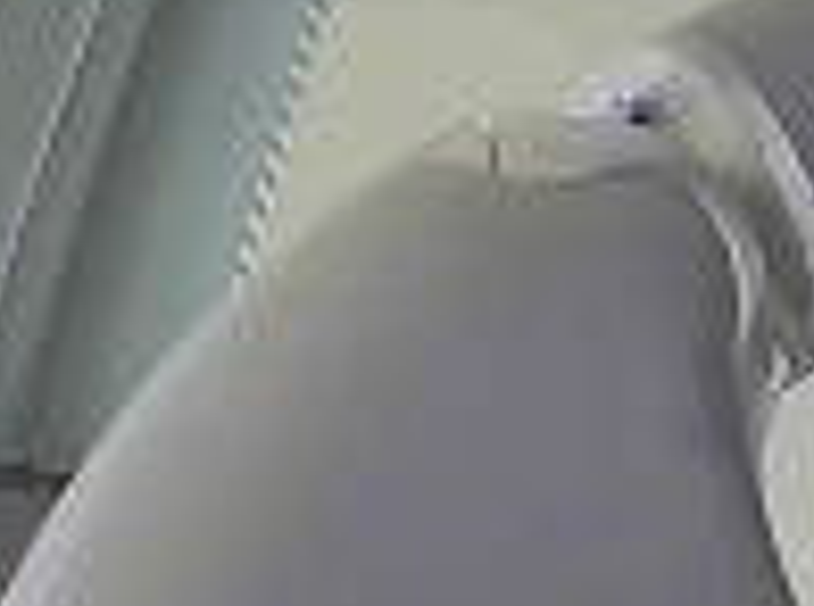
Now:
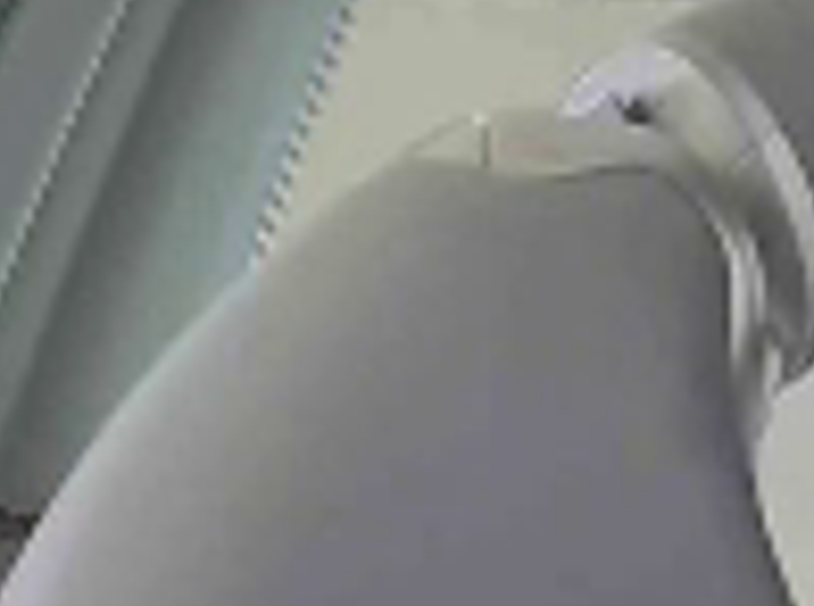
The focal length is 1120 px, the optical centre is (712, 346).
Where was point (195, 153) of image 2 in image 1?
[197, 94]
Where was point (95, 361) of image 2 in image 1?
[109, 309]
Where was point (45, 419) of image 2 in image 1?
[63, 373]
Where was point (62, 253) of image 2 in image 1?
[70, 206]
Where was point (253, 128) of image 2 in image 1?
[253, 63]
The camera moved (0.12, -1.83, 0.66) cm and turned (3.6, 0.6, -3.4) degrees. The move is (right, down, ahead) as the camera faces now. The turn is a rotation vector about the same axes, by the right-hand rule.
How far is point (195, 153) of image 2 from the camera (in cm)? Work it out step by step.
Match in image 1: (197, 94)
Lens distortion: too large to triangulate
Depth by eye ≈ 159.5 cm
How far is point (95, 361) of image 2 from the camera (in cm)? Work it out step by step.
Match in image 1: (109, 309)
Lens distortion: too large to triangulate
Depth by eye ≈ 153.3 cm
